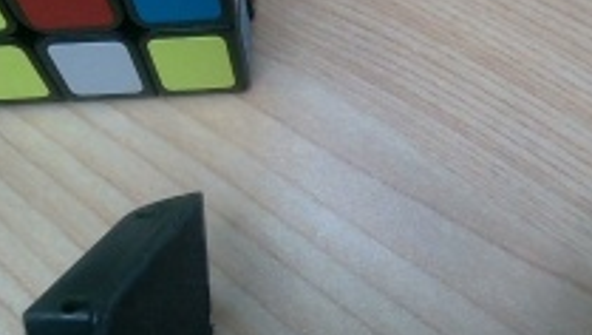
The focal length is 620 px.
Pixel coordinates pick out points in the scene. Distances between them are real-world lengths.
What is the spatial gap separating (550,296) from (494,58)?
5.4cm

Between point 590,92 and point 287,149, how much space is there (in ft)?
0.208

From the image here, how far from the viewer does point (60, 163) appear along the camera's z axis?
0.125 metres

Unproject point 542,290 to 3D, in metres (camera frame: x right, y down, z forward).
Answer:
(0.042, 0.021, 0.101)

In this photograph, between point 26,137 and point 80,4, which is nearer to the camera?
point 80,4

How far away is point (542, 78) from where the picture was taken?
0.126 m

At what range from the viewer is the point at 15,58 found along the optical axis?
11.9cm

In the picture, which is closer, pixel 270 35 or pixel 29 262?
pixel 29 262

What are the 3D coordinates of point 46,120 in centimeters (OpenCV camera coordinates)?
(-5.0, -0.9, 13.1)

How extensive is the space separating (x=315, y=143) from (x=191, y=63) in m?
0.028

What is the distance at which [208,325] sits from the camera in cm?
10.2

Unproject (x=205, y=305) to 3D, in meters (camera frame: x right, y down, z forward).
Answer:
(-0.014, 0.021, 0.096)

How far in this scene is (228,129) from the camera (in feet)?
0.413

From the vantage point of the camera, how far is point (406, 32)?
0.444 ft

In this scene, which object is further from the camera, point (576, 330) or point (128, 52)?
point (128, 52)

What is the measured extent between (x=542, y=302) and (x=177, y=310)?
62 millimetres

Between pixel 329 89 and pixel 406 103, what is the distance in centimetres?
1.6

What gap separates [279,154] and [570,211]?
0.056 metres

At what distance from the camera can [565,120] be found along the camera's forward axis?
0.120 meters

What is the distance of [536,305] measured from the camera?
0.328ft

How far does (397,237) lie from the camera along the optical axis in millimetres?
109
